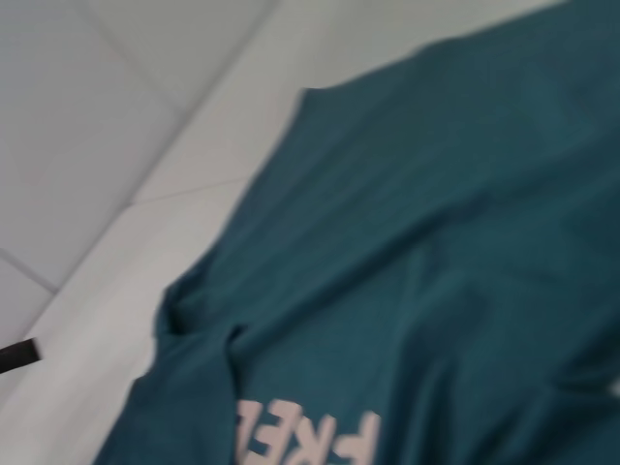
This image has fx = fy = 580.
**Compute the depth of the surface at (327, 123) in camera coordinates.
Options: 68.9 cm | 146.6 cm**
68.9 cm

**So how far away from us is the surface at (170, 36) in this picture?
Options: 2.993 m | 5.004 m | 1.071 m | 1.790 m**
1.071 m

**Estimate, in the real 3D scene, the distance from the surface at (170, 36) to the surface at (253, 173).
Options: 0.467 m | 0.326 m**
0.467 m

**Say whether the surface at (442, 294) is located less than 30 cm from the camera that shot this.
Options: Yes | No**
No

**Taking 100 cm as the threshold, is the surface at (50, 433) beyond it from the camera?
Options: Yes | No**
No

